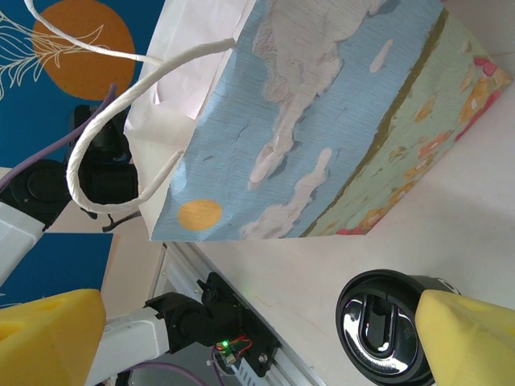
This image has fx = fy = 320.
**Question:** In the camera's picture, would you move the gripper up or down to point at the takeout coffee at pixel <384, 326>?
**Answer:** down

**Question:** Which way is the takeout coffee at pixel <384, 326> from the gripper, left or right?
**Answer:** right

**Question:** Forward gap along the gripper's axis between gripper tips and the takeout coffee at pixel <384, 326> in centimetres? Digits only.
**Answer:** 9.5

